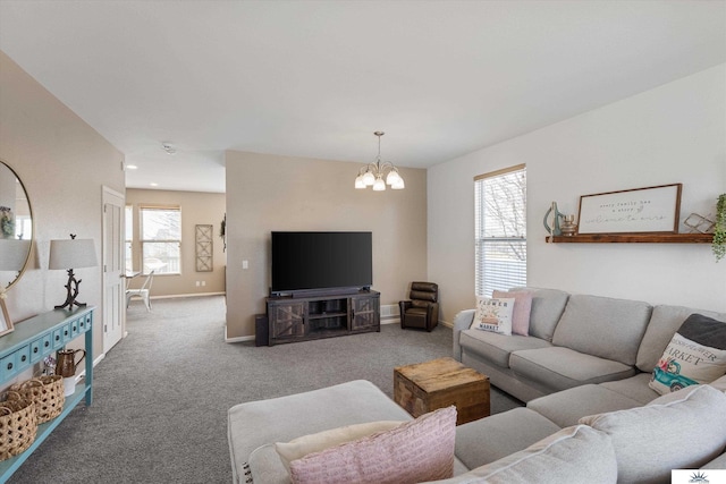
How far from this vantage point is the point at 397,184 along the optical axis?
12.0 feet

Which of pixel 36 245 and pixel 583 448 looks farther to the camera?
pixel 36 245

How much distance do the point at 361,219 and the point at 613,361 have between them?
12.4 feet

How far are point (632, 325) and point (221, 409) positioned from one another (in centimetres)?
332

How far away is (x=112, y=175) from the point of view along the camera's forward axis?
444 cm

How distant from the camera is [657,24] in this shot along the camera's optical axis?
2006mm

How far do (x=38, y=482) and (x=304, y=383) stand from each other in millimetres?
1891

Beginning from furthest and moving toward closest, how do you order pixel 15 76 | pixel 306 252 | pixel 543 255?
pixel 306 252
pixel 543 255
pixel 15 76

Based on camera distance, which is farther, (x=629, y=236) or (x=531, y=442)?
(x=629, y=236)

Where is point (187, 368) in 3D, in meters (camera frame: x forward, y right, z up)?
(3.71, -1.93, -1.40)

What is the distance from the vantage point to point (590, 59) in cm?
238

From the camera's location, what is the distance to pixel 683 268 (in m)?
2.67

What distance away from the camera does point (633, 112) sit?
2977 millimetres

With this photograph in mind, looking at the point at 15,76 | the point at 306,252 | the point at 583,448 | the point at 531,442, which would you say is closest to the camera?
the point at 583,448

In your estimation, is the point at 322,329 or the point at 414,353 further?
the point at 322,329

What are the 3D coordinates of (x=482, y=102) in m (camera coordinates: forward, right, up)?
(3.12, 1.11, 1.29)

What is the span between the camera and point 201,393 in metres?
3.11

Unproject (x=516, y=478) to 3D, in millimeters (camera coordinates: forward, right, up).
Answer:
(764, 349, -538)

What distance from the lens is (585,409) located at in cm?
183

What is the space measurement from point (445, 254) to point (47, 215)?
4.80m

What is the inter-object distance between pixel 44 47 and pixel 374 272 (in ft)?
14.7

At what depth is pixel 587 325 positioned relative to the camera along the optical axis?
2789mm

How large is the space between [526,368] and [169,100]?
12.5 ft
